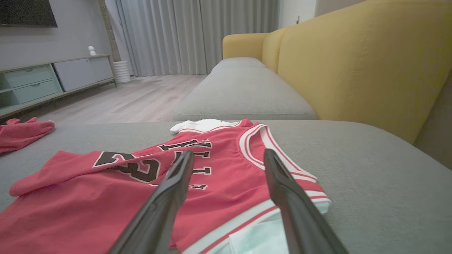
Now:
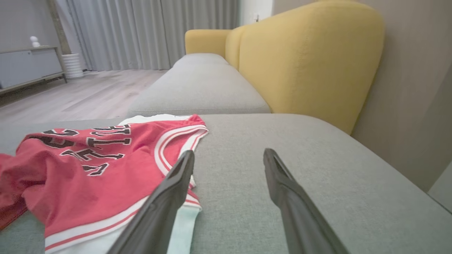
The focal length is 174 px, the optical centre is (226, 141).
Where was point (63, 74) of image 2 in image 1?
[113, 79]
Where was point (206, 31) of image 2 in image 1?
[243, 35]
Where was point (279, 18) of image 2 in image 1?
[326, 18]
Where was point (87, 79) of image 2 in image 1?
[134, 83]
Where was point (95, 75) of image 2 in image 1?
[140, 80]
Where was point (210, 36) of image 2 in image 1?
[247, 40]
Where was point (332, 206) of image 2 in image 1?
[415, 236]
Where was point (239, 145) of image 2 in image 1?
[293, 156]
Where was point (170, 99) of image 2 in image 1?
[213, 104]
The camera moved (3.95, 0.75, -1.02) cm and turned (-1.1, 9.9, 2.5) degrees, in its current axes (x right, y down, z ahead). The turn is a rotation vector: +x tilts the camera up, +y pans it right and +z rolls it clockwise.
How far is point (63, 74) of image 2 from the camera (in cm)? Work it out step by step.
Match in image 1: (113, 79)
Lens distortion: too large to triangulate
Depth ≈ 236.9 cm
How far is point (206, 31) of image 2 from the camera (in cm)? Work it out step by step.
Match in image 1: (243, 35)
Lens distortion: small
With the camera's turn undone = (243, 35) rotated by (1.1, -9.9, -2.5) degrees = (208, 30)
Parallax in x = 208 - 206 = 2 px, too small to triangulate
Depth ≈ 251.3 cm
